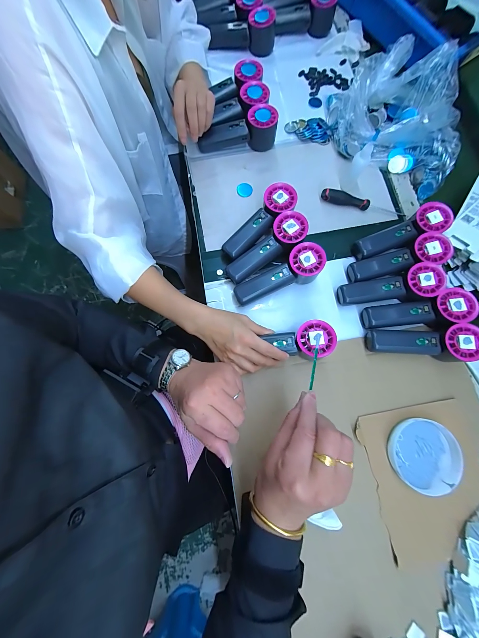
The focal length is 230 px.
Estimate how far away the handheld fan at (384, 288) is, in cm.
39.4
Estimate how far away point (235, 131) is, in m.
0.43
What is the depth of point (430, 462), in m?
0.34
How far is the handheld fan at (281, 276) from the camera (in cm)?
39.6
